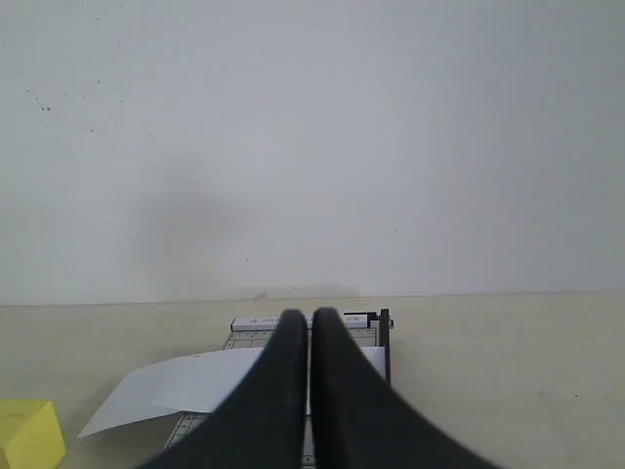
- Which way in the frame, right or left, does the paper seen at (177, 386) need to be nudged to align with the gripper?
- Right.
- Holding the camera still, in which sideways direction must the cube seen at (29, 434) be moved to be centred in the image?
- Right.
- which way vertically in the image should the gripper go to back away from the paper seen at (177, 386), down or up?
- Up.
